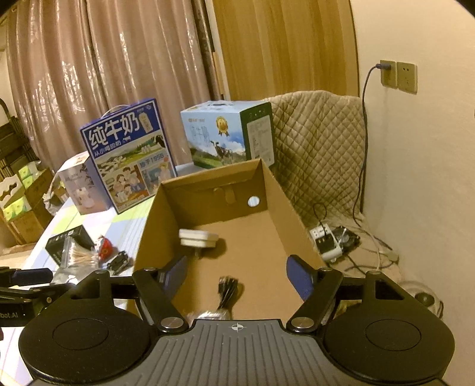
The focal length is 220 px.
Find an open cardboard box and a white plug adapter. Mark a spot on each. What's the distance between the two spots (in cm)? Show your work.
Open cardboard box: at (272, 184), depth ≈ 37.8 cm
White plug adapter: at (198, 237), depth ≈ 39.0 cm
Gap across the image ≈ 16.0 cm
Depth gap = 39.0 - 37.8 = 1.2 cm
Total distance = √(gap across the image² + depth gap²) = √(16.0² + 1.2²) = 16.0 cm
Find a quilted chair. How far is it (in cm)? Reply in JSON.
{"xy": [320, 139], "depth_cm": 73.2}
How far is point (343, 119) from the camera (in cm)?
69.6
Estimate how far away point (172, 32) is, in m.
1.117
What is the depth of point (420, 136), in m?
0.457
